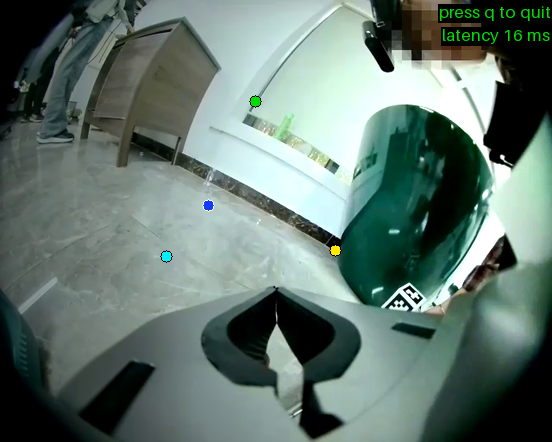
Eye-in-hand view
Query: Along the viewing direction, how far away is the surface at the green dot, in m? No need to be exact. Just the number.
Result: 0.77
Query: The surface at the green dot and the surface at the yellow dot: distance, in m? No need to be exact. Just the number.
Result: 1.30
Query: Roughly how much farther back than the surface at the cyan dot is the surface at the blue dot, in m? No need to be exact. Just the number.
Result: 0.30
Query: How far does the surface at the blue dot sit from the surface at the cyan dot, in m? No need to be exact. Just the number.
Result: 0.34
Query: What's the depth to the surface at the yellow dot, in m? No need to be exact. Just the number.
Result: 0.93
